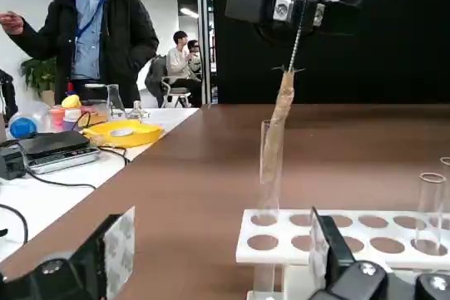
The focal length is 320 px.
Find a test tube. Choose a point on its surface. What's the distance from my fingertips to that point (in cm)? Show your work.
Where the fingertips would meet: at (222, 219), depth: about 15.6 cm
Test tube: at (427, 243), depth: about 22.9 cm
Forward = object depth - fingertip depth = 22.9 - 15.6 = 7.3 cm
Right of the fingertips: about 14.3 cm
Down from the fingertips: about 4.1 cm
Distance = sqrt(forward^2 + right^2 + down^2) = sqrt(7.3^2 + 14.3^2 + 4.1^2) = 16.6 cm
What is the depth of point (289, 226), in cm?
25.8
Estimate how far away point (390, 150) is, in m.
0.74
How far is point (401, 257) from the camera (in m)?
0.22
